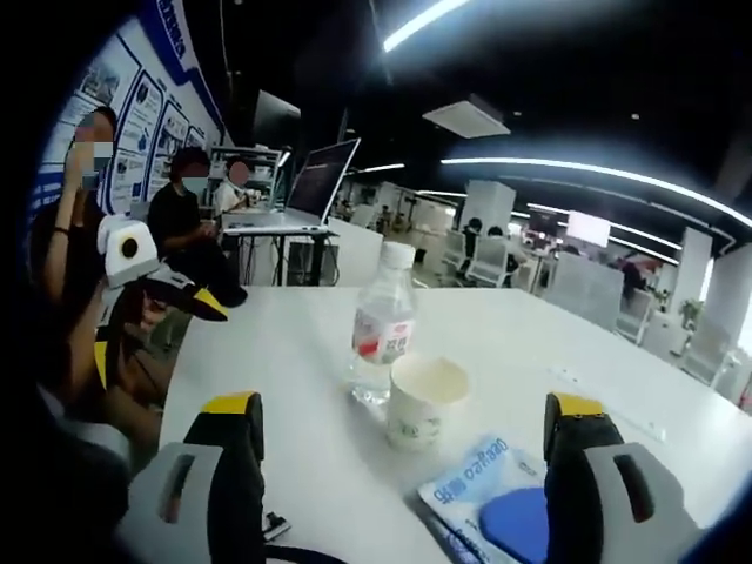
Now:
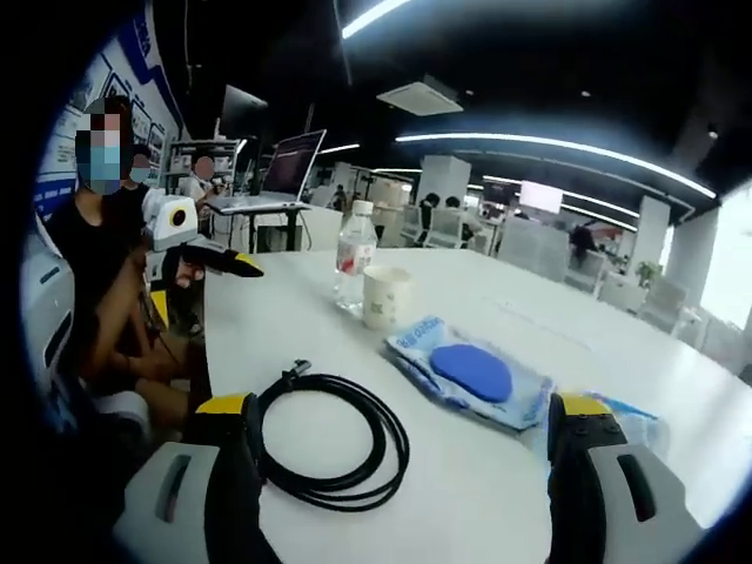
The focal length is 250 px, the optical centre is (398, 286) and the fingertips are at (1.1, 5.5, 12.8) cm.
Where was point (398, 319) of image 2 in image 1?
[441, 440]
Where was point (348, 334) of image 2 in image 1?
[362, 451]
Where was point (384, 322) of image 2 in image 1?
[419, 445]
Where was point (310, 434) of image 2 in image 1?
out of view
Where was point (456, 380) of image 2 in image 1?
[513, 552]
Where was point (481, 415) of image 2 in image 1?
out of view
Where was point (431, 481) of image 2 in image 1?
out of view
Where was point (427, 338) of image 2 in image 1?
[481, 480]
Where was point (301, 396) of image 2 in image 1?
out of view
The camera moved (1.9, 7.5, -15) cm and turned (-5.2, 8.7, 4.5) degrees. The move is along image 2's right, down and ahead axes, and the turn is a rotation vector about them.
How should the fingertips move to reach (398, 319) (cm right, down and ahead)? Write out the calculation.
Match in image 1: (441, 440)
Lens distortion: too large to triangulate
Depth ≈ 37.2 cm
Right of the camera = (x − centre x) × depth ÷ focal length = (398 − 398) × 37.2 ÷ 250 = 0.0 cm
Down from the camera = (y − centre y) × depth ÷ focal length = (319 − 286) × 37.2 ÷ 250 = 4.9 cm
From the fingertips = (right, down, depth) − fingertips = (0.0, 4.9, 37.2) − (1.1, 5.5, 12.8) = (-1.1, -0.6, 24.4) cm
Between the fingers? no
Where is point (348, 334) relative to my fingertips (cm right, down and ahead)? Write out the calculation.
Match in image 1: (362, 451)
Lens distortion: too large to triangulate
Depth ≈ 34.3 cm
Right of the camera ≈ -7.1 cm
Down from the camera ≈ 6.7 cm
From the fingertips = (right, down, depth) − fingertips = (-7.1, 6.7, 34.3) − (1.1, 5.5, 12.8) = (-8.2, 1.2, 21.5) cm
Between the fingers? no
